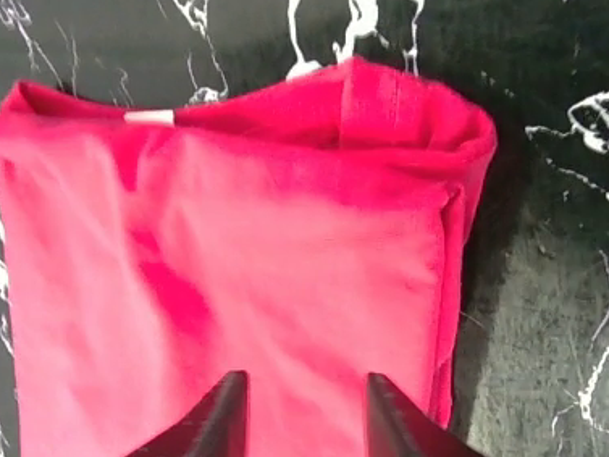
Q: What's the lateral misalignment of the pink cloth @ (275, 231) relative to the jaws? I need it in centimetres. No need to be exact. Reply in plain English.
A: Just about 1 centimeter left.
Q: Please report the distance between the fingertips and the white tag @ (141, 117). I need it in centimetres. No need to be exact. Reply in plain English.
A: 16 centimeters.
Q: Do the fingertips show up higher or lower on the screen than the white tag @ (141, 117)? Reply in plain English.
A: The fingertips are lower in the image.
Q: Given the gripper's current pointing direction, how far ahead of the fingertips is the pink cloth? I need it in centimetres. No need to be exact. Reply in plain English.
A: Still 7 centimeters.
